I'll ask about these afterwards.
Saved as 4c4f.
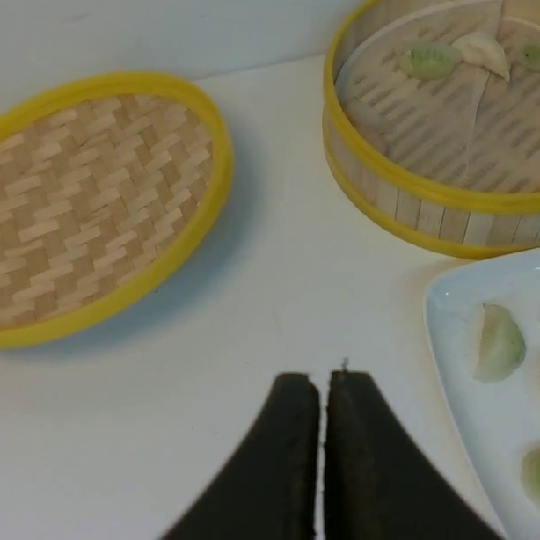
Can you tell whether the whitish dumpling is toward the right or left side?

right

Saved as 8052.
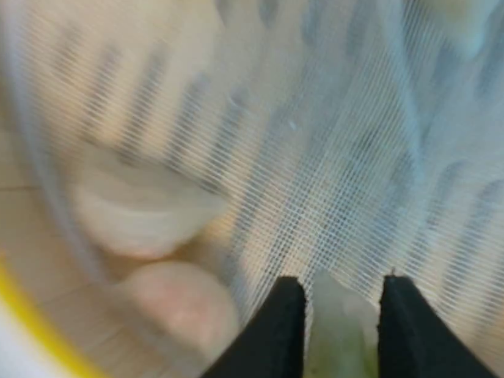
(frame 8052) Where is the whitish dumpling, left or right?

left

